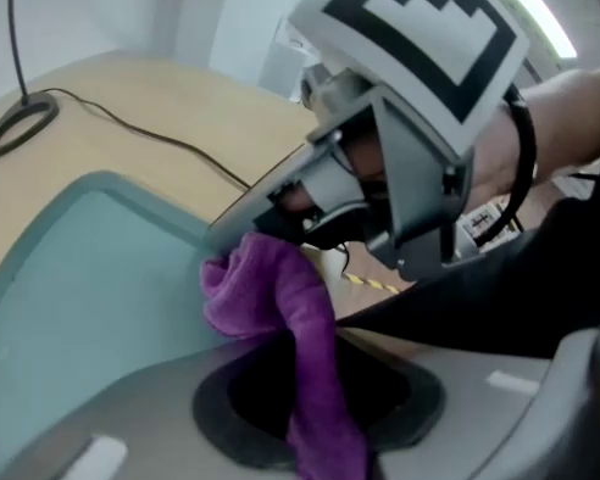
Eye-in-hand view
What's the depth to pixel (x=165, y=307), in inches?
3.7
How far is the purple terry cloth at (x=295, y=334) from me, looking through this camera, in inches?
3.5
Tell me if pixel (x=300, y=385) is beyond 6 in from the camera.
no
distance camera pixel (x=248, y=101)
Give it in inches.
10.8
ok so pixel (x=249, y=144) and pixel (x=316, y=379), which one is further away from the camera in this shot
pixel (x=249, y=144)
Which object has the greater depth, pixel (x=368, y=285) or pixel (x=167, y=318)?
pixel (x=368, y=285)
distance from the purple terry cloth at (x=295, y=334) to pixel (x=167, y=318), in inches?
3.0
